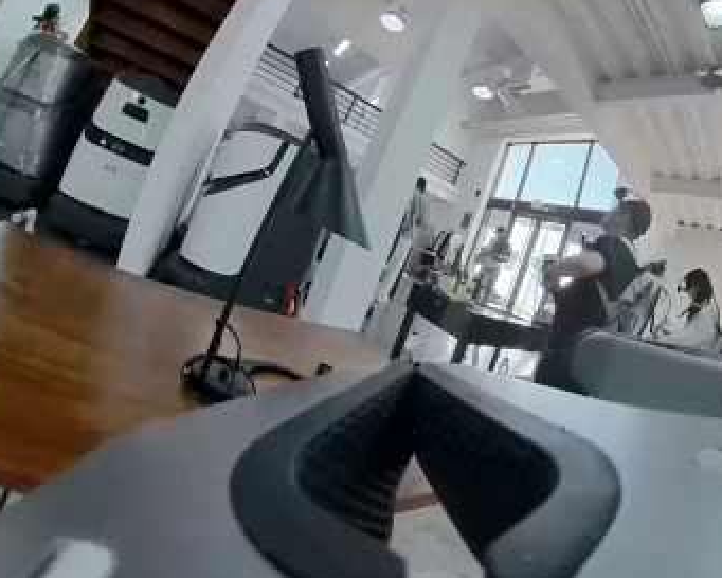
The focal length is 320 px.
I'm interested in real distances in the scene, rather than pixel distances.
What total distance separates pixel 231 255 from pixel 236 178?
1.250ft

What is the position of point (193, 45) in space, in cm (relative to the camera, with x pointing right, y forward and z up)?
(-148.3, 204.7, 190.3)

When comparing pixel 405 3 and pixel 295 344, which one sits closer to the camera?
pixel 295 344

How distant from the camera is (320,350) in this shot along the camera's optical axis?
827 millimetres

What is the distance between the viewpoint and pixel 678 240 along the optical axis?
3916 mm

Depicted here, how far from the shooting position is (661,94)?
138.0 cm

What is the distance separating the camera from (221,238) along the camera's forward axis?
1556 mm

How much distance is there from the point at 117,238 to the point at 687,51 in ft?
12.54

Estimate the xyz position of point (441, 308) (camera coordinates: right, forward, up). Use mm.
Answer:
(404, 1610, -105)

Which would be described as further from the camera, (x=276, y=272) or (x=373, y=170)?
(x=276, y=272)

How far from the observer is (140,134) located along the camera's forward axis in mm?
1546

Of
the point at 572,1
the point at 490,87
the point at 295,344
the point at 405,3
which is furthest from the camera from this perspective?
the point at 490,87

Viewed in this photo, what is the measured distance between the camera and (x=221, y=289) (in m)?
1.61

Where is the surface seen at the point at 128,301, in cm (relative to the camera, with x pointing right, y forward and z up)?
(-46.4, 59.5, -4.4)

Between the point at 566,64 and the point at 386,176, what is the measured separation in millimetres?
1746

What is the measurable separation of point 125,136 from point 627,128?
415.2cm

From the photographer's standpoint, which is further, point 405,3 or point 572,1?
point 405,3

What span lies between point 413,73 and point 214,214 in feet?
3.93

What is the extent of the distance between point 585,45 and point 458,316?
2.21 m

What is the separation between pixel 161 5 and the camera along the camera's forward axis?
1689 mm

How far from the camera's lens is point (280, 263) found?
1.68 metres

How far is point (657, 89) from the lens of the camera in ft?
4.59

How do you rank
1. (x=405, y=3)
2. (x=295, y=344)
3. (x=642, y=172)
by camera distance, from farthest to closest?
1. (x=405, y=3)
2. (x=642, y=172)
3. (x=295, y=344)
